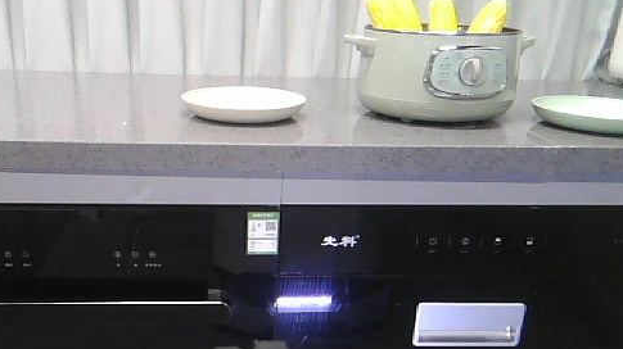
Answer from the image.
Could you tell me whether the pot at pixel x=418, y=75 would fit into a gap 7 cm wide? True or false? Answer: false
